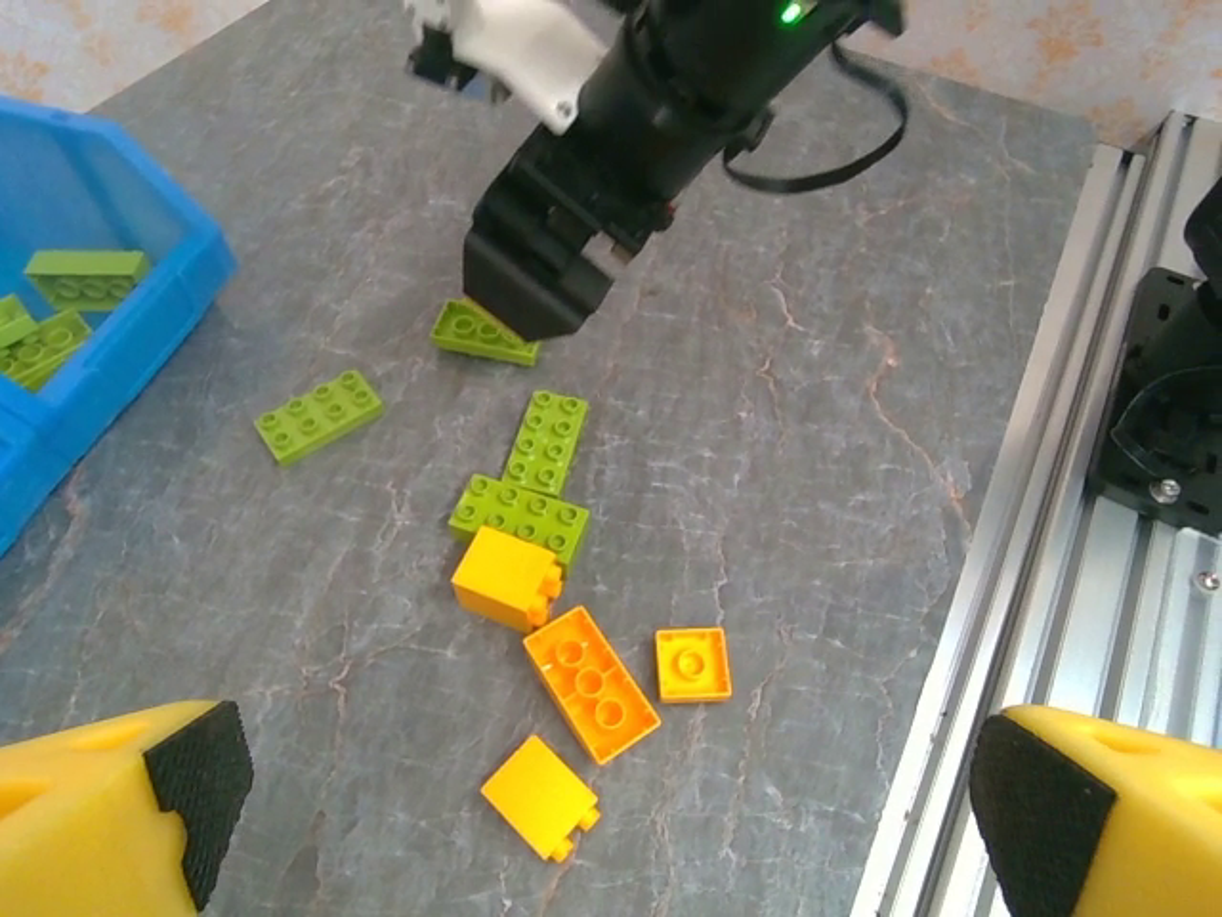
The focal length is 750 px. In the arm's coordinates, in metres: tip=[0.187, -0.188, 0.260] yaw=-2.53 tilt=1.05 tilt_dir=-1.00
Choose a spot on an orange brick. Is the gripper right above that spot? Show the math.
Orange brick: at (592, 684)
Going straight down, the gripper lands at: (583, 894)
Error right in the picture ~ 0.004 m
Error up in the picture ~ 0.080 m
Picture right, in the arm's axes = (cos(yaw), sin(yaw)) = (cos(-2.53), sin(-2.53)) = (-0.819, -0.574)
Picture up, in the arm's axes = (-sin(yaw), cos(yaw)) = (0.574, -0.819)
Move = error right * picture right + error up * picture up = 0.004 * (-0.819, -0.574) + 0.080 * (0.574, -0.819) = (0.043, -0.068) m
Goal = tip + move = (0.187, -0.188) + (0.043, -0.068) = (0.230, -0.256) m
Distance to move = sqrt(0.043**2 + (-0.068)**2) = 0.080 m
Lined up (within 0.02 m)? 0.080 >= 0.02, so no
